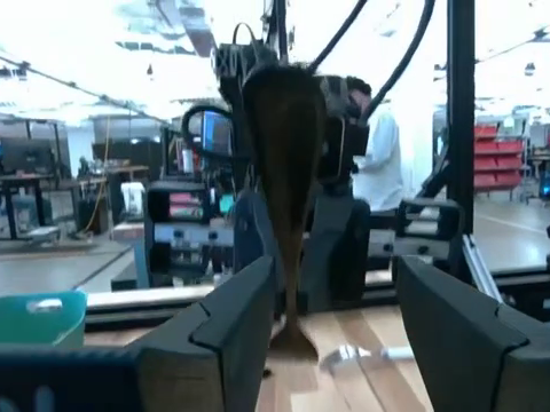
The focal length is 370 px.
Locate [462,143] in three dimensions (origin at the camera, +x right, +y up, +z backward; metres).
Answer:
(0.303, 0.101, -0.575)

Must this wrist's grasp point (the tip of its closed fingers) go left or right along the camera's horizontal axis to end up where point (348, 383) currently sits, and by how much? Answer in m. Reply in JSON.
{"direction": "right", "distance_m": 0.064}

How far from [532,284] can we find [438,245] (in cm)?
53.2

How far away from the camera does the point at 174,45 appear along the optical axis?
4765 millimetres

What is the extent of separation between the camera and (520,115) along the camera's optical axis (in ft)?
16.016

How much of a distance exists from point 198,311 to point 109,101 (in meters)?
5.836

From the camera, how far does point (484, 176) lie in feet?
16.725

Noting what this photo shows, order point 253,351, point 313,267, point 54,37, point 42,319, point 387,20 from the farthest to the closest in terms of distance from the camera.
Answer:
point 54,37
point 387,20
point 42,319
point 313,267
point 253,351

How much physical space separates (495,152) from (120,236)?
5190mm

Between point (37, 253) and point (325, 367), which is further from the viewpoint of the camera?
point (37, 253)

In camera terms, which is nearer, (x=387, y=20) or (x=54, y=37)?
(x=387, y=20)

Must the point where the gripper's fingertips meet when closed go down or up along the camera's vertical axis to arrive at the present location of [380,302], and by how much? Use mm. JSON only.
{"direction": "down", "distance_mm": 144}

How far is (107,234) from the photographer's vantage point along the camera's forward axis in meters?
5.387

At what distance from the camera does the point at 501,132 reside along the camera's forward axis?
4969mm

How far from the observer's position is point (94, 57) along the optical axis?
16.749 ft

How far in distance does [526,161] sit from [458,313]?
6178 mm

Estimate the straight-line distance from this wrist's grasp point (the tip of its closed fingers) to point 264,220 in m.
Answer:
0.093

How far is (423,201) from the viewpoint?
0.211m

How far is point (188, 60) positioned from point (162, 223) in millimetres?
5393

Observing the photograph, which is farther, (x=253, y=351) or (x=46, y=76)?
(x=46, y=76)

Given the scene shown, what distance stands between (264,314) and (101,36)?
5.581 m

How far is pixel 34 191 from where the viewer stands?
5365mm

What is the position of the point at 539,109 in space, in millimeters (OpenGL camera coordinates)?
(3706, 1363, -4865)

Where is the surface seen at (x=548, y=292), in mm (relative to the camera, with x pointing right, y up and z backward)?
(478, -152, -603)

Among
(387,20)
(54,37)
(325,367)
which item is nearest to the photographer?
(325,367)

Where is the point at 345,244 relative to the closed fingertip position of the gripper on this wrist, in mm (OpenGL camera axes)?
(19, -1, -92)

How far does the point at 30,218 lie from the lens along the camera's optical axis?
5.440 metres
